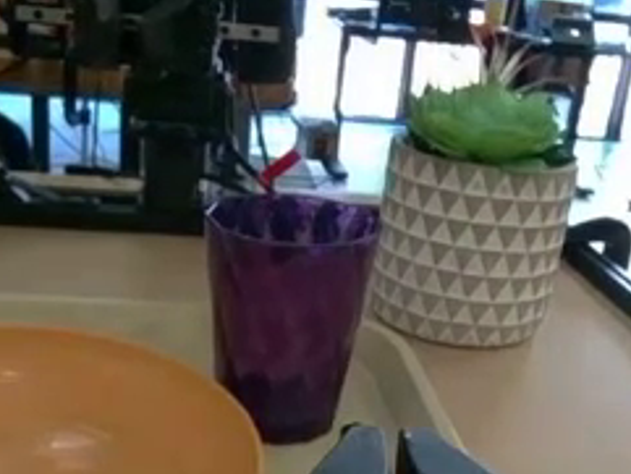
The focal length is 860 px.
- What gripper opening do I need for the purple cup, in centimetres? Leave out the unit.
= 7.4
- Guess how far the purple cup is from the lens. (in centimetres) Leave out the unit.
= 42.4
